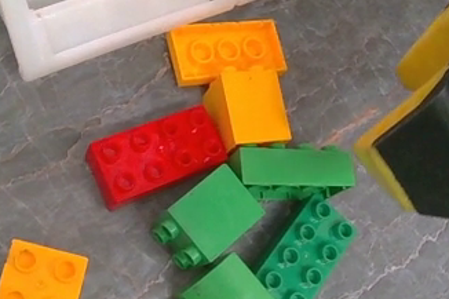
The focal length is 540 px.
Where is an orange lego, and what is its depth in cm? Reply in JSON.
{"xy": [42, 279], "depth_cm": 21.6}
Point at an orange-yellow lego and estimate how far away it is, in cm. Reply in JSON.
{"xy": [244, 102], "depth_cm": 27.3}
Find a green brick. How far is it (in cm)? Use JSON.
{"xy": [216, 212], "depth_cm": 25.5}
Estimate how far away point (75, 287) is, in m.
0.221
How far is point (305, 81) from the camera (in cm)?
32.5
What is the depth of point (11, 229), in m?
0.255
